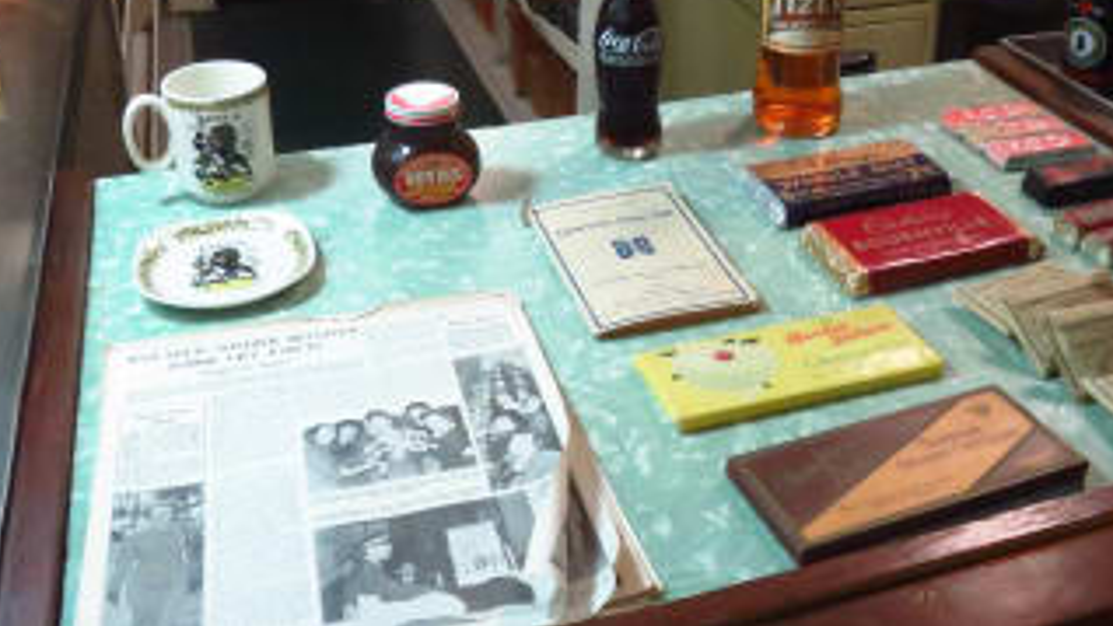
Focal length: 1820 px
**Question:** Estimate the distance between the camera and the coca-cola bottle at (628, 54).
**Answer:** 1.50 meters

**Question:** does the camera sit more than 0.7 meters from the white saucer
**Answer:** Yes

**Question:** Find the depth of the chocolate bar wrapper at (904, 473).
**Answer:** 1.14 meters

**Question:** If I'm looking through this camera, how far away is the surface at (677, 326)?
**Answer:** 1.30 meters

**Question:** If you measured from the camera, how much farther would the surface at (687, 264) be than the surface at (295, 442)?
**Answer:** 0.20 meters

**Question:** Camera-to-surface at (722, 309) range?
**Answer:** 1.31 meters

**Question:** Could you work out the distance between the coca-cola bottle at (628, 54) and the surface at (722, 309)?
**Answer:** 0.28 meters

